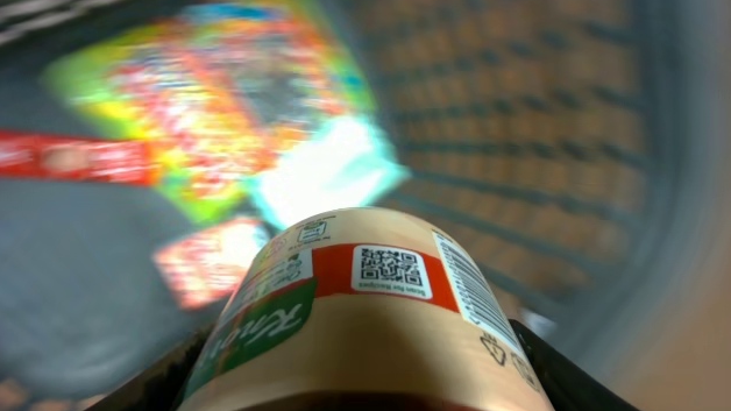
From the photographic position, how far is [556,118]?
0.227 m

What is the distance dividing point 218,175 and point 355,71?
142 millimetres

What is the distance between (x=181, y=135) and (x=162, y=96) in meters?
0.029

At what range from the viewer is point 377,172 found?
0.348m

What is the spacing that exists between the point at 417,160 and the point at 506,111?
11.4 centimetres

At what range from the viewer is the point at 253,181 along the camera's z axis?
30.3 cm

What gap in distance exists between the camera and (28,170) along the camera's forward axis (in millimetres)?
249

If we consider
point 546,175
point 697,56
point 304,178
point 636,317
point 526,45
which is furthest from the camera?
point 304,178

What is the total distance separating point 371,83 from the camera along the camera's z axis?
33.3 centimetres

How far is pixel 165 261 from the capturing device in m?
0.299

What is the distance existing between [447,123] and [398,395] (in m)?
0.278

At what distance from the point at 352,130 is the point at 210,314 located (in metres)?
0.198

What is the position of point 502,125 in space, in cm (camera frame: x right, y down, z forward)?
(9.5, -5.6, 26.2)

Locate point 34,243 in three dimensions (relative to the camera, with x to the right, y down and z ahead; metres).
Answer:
(-0.229, 0.027, 0.260)

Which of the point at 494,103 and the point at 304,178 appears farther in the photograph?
the point at 304,178

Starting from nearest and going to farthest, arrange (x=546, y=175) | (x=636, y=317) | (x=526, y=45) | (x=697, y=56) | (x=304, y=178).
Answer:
1. (x=697, y=56)
2. (x=636, y=317)
3. (x=526, y=45)
4. (x=546, y=175)
5. (x=304, y=178)

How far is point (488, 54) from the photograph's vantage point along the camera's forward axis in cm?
24.0

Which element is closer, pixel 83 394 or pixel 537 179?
pixel 537 179

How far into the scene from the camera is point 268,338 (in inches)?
2.47

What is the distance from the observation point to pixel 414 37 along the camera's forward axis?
0.281 m

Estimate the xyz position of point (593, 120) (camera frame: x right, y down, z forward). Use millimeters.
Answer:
(129, -48, 212)
